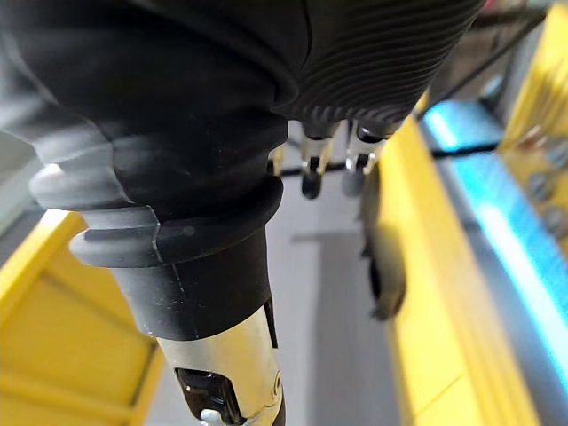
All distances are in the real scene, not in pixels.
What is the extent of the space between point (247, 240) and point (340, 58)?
0.053 metres

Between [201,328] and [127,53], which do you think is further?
[201,328]

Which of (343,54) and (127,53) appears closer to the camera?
(127,53)

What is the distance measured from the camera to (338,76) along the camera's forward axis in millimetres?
75

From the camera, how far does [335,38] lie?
0.204 ft

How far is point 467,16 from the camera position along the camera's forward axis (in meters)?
0.066

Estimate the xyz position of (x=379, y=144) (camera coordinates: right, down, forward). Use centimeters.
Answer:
(5.8, -4.5, 15.4)

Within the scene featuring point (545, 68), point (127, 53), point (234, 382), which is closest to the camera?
point (127, 53)

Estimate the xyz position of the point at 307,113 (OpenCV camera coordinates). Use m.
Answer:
(0.010, -0.038, 0.093)

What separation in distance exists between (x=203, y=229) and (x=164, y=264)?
0.013 metres

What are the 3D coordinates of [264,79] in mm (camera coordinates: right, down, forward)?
(-3, -32, 60)

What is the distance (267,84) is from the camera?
0.200ft

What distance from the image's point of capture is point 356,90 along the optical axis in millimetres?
81

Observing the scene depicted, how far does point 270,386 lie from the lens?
10.6cm

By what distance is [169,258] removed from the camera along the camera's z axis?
0.063 metres

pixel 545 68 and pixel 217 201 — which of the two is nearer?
pixel 217 201

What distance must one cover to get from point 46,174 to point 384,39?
0.281 feet

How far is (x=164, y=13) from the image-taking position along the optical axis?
0.046 metres

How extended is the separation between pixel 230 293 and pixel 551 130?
0.955m

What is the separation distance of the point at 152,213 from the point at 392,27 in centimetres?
7.0

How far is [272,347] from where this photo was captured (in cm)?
10.2

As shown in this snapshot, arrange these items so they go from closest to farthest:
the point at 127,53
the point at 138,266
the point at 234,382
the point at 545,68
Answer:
1. the point at 127,53
2. the point at 138,266
3. the point at 234,382
4. the point at 545,68
